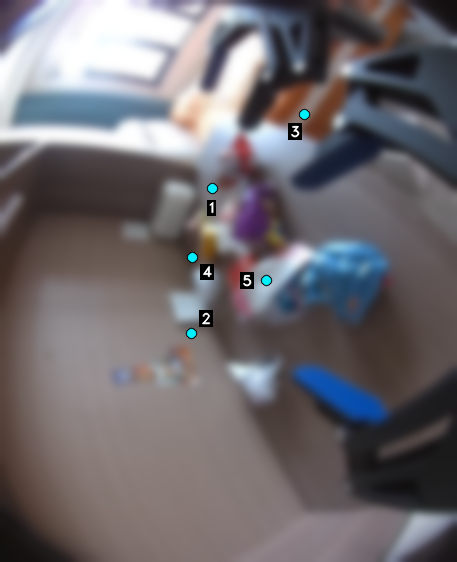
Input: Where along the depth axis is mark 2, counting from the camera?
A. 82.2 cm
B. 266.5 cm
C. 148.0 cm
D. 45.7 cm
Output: D.
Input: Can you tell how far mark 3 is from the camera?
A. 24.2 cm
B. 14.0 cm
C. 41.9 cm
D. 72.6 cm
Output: D.
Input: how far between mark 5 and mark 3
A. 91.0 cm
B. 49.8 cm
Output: A.
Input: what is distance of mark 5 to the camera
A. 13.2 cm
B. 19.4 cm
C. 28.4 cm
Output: C.
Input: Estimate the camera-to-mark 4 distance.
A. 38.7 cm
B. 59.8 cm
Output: B.
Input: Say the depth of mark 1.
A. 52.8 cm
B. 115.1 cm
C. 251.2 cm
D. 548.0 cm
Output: A.
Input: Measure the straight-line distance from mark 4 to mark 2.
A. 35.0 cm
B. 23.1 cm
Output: B.
